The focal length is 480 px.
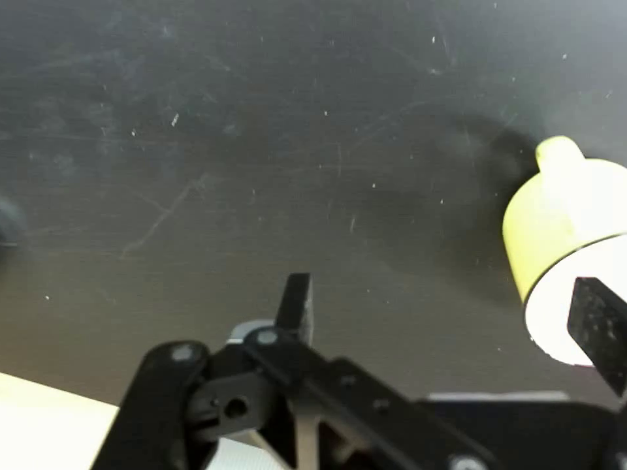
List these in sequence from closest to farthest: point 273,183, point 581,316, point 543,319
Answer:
point 581,316 < point 543,319 < point 273,183

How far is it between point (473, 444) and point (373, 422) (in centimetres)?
1.7

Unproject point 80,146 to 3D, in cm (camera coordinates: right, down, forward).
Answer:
(-14.4, -5.5, 31.3)

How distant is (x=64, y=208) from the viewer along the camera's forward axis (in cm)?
34.4

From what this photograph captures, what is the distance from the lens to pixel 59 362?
0.453 meters

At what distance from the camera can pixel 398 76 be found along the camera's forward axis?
0.856ft

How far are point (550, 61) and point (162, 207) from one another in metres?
0.255

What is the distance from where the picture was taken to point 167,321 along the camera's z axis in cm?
40.4

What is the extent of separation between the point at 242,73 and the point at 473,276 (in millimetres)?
207

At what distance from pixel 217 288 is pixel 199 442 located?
269mm

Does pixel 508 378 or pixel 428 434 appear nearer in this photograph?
pixel 428 434

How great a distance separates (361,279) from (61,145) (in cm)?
21.5

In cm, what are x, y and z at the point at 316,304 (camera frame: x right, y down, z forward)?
(0.3, 5.4, 37.3)

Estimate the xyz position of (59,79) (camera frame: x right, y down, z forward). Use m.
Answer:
(-0.144, -0.089, 0.288)

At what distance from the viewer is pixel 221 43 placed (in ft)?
0.863

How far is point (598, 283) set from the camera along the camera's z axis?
0.459 feet

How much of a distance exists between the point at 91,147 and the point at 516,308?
1.030 ft

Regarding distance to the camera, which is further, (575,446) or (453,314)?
(453,314)

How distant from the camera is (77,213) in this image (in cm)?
34.6

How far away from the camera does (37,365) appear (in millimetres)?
460

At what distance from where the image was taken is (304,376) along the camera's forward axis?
0.094 m

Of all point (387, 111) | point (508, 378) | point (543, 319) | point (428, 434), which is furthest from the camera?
point (508, 378)

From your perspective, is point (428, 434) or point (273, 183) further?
point (273, 183)
